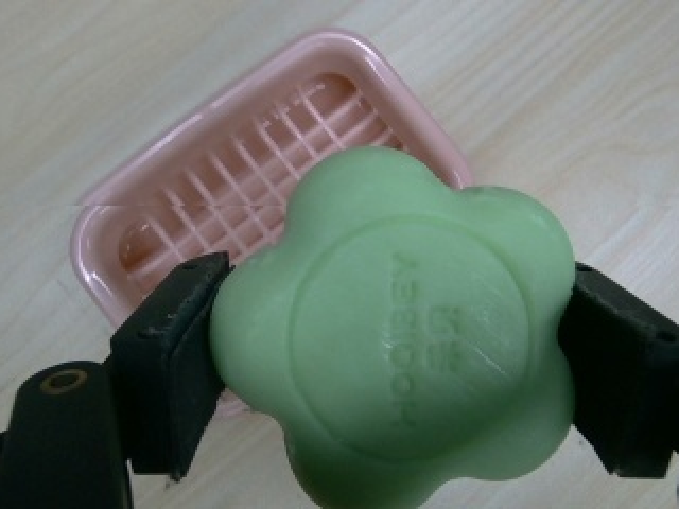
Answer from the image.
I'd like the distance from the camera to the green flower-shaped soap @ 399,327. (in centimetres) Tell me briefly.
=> The green flower-shaped soap @ 399,327 appears at a camera distance of 7.0 cm.
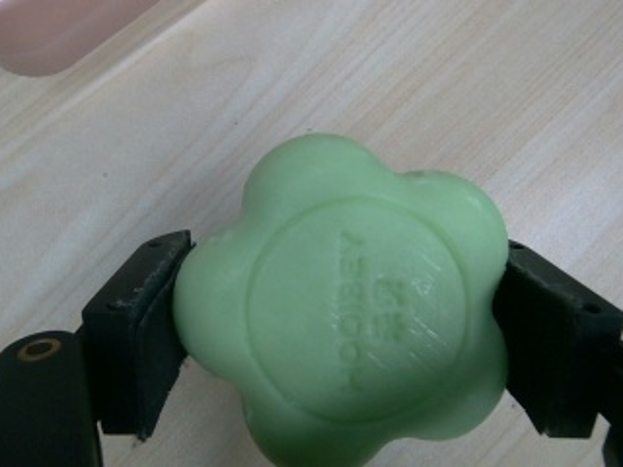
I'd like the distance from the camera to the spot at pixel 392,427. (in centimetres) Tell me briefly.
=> The spot at pixel 392,427 appears at a camera distance of 7.4 cm.
